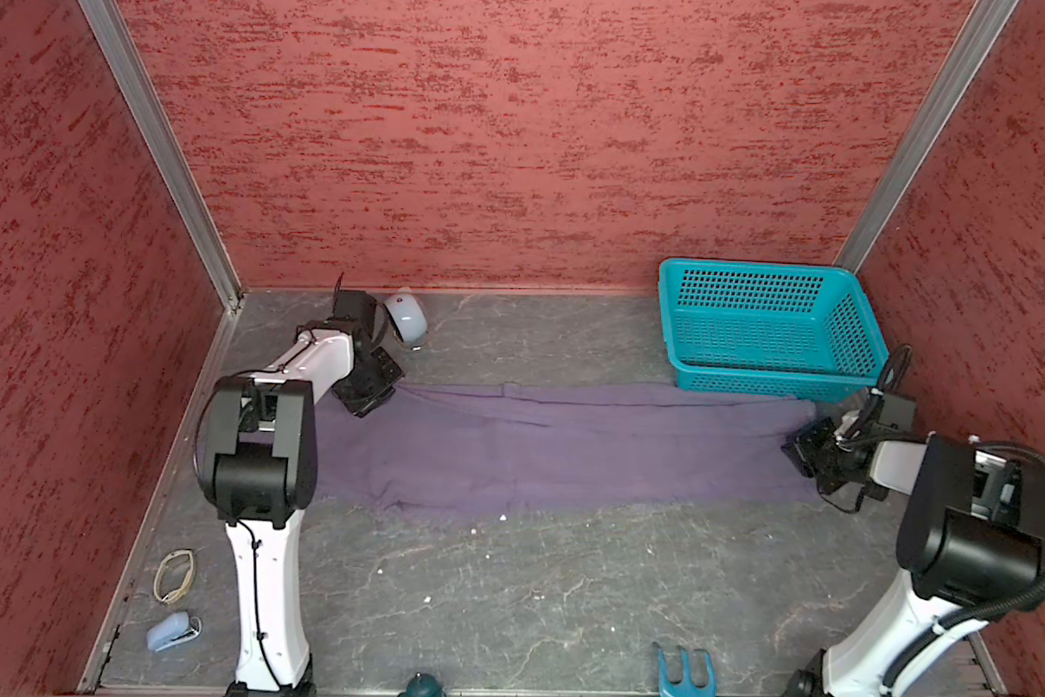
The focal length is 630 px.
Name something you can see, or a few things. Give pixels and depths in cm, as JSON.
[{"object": "purple trousers", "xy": [426, 452], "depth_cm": 99.5}, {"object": "white egg-shaped timer", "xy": [408, 318], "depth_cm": 109.8}, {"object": "tan rubber band loop", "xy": [171, 596], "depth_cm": 84.5}]
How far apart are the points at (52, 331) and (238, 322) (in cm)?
42.5
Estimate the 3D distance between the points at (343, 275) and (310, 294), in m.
0.075
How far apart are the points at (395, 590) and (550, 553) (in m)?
0.225
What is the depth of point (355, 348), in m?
0.815
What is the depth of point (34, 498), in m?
0.751
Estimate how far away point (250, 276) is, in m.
1.255
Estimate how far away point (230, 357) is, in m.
1.144
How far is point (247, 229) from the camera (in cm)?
116.6
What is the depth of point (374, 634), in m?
0.835
